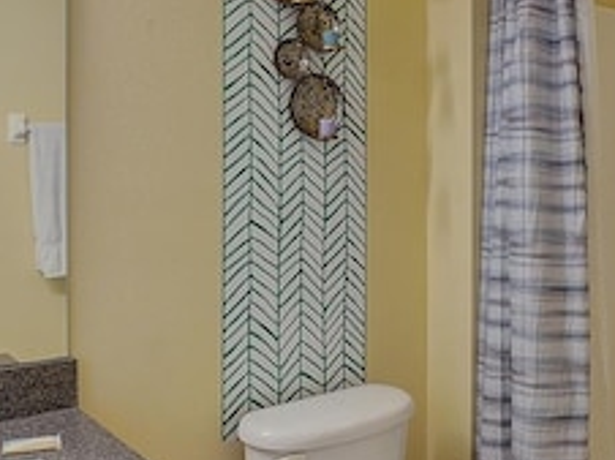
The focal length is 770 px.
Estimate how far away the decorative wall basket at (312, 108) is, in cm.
204.5
